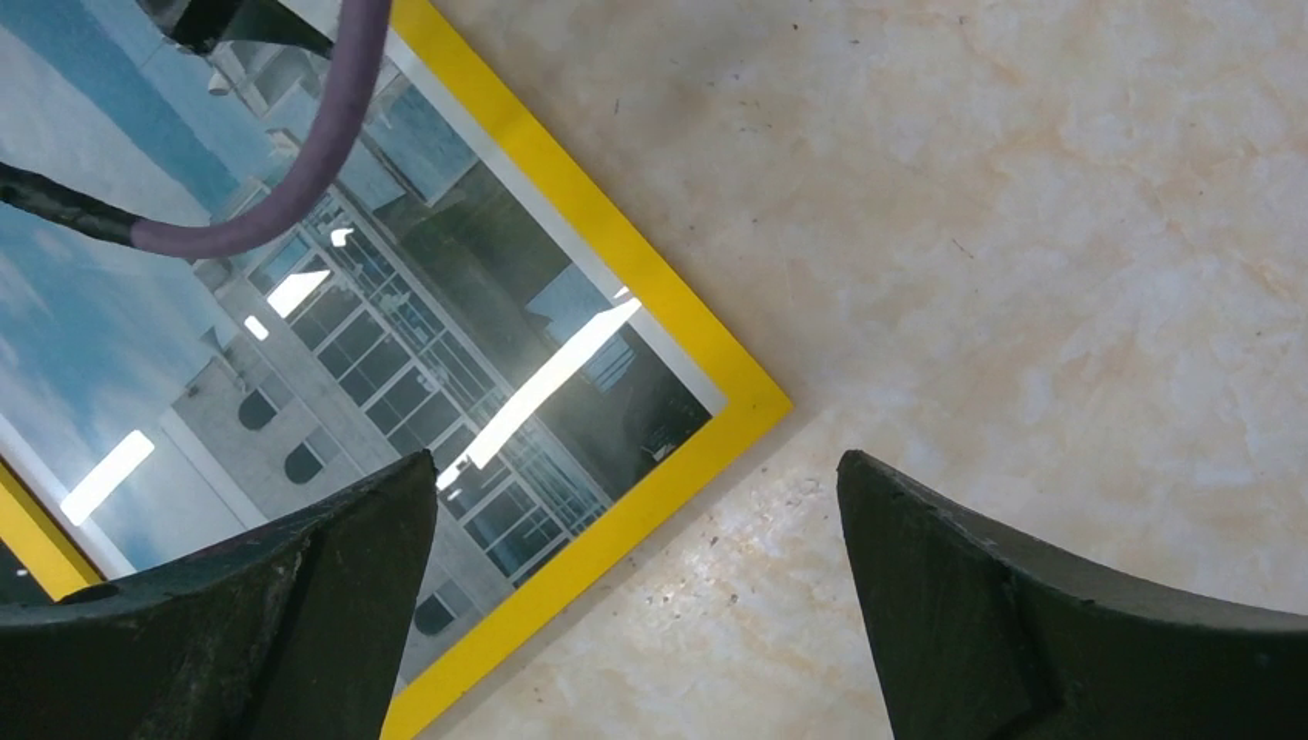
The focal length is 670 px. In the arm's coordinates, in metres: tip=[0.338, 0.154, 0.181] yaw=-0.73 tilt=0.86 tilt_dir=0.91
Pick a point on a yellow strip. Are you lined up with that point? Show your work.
Yellow strip: pixel (756, 409)
Spot straight below the gripper: (668, 416)
Offset right in the picture ≈ 0.040 m
Offset up in the picture ≈ 0.003 m
Picture right, in the arm's axes = (cos(yaw), sin(yaw)) = (cos(-0.73), sin(-0.73)) = (0.745, -0.667)
Picture up, in the arm's axes = (-sin(yaw), cos(yaw)) = (0.667, 0.745)
Move = offset right · picture right + offset up · picture up = 0.040 · (0.745, -0.667) + 0.003 · (0.667, 0.745) = (0.032, -0.024) m
Goal = tip + move = (0.338, 0.154) + (0.032, -0.024) = (0.370, 0.130) m
Distance to move = √(0.032² + (-0.024)²) = 0.040 m
Lined up (within 0.02 m)? 0.040 ≥ 0.02, so no
